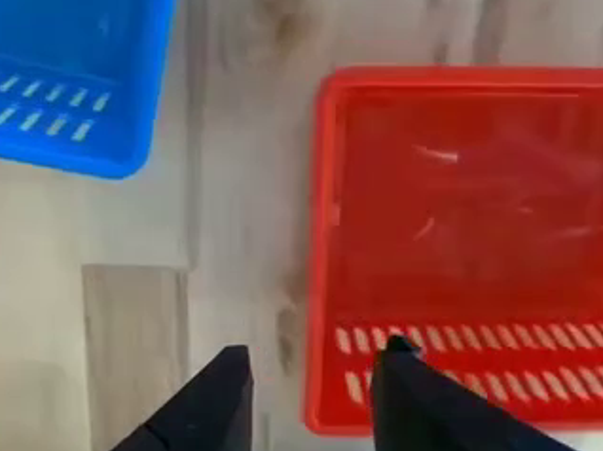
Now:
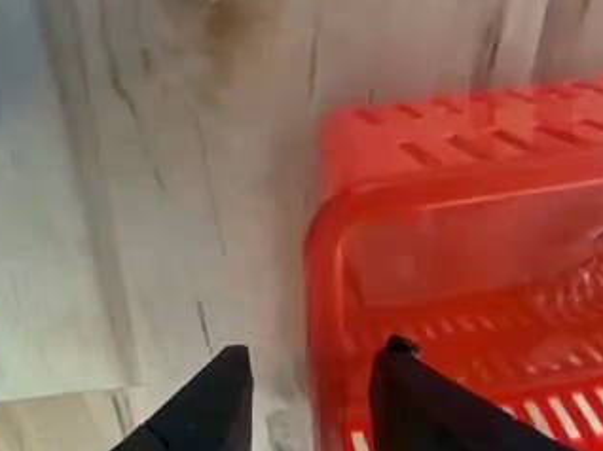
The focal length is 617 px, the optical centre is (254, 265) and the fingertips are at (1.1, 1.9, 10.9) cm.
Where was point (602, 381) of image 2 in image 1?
[520, 321]
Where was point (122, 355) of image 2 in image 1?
[189, 244]
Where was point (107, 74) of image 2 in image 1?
[217, 53]
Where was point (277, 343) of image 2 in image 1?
[292, 249]
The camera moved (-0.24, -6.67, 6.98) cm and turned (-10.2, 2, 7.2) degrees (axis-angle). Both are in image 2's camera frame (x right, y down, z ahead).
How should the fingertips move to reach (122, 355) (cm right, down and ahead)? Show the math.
Match in image 1: (189, 244)
Lens distortion: small
Without the rotation = (189, 244) rotated by (10.2, -2, -7.2) degrees = (156, 142)
Disparity in y = 142 − 355 = -213 px
Pixels from centre = 142 − 265 = -123 px
Depth = (focal length × move down − pixels from centre × move ahead) ÷ disparity = (617 × (-6.67) − (-123) × 6.98) ÷ (-213) = (-4115.39 − (-858.54)) ÷ (-213) = -3256.85 ÷ (-213) = 15.3 cm
Right of the camera = (x − centre x) × depth ÷ focal length = (122 − 254) × 15.3 ÷ 617 = -3.3 cm
Down from the camera = (y − centre y) × depth ÷ focal length = (355 − 265) × 15.3 ÷ 617 = 2.2 cm
Offset = (right, down, depth) − fingertips = (-3.3, 2.2, 15.3) − (1.1, 1.9, 10.9) = (-4.4, 0.3, 4.4) cm
Between the fingers? no
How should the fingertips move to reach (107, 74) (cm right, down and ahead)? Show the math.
Match in image 1: (217, 53)
Lens distortion: small
Without the rotation = (217, 53) rotated by (10.2, -2, -7.2) degrees = (156, -72)
Disparity in y = -72 − 74 = -146 px
Pixels from centre = -72 − 265 = -337 px
Depth = (focal length × move down − pixels from centre × move ahead) ÷ disparity = (617 × (-6.67) − (-337) × 6.98) ÷ (-146) = (-4115.39 − (-2352.26)) ÷ (-146) = -1763.13 ÷ (-146) = 12.1 cm
Right of the camera = (x − centre x) × depth ÷ focal length = (107 − 254) × 12.1 ÷ 617 = -2.9 cm
Down from the camera = (y − centre y) × depth ÷ focal length = (74 − 265) × 12.1 ÷ 617 = -3.7 cm
Offset = (right, down, depth) − fingertips = (-2.9, -3.7, 12.1) − (1.1, 1.9, 10.9) = (-4.0, -5.6, 1.2) cm
Between the fingers? no
